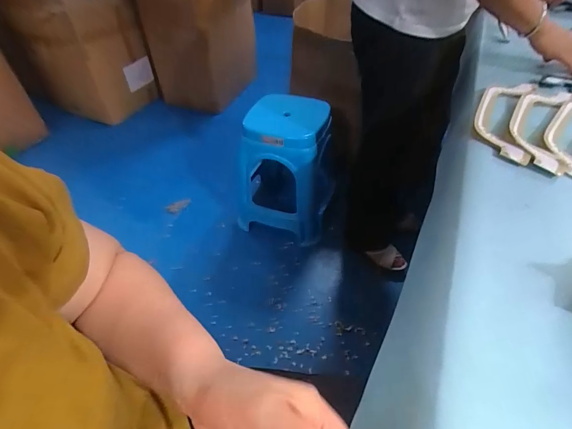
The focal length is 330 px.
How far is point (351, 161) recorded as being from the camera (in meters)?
1.285

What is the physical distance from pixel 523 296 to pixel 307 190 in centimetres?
88.8

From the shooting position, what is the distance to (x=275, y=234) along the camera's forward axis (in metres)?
1.301

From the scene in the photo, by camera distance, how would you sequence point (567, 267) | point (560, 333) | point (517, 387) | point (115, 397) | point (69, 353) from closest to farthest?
point (69, 353)
point (115, 397)
point (517, 387)
point (560, 333)
point (567, 267)

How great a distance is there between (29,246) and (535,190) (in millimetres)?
557

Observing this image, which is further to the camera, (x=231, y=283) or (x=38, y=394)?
(x=231, y=283)

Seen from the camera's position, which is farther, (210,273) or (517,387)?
(210,273)

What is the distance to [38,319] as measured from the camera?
0.208 meters

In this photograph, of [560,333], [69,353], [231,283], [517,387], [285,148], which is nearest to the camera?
[69,353]

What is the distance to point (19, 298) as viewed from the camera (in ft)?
0.645

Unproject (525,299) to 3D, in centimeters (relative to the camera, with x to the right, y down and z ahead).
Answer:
(24.2, 8.6, 33.8)

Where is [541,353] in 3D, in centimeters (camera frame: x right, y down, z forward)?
(23.0, 12.5, 30.0)

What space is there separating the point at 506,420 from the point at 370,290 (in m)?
0.878

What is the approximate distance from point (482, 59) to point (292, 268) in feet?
2.753

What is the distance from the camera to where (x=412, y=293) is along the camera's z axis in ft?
1.335

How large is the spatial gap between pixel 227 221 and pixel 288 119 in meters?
0.516

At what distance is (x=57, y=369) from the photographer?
0.208 meters

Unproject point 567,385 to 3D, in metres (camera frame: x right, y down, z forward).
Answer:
(0.237, 0.144, 0.281)

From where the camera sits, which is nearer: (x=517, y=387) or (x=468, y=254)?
(x=517, y=387)

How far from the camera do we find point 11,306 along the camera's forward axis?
0.190 meters

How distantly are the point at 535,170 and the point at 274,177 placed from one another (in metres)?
1.088

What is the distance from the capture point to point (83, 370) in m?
0.223

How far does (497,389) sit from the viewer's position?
0.280 m
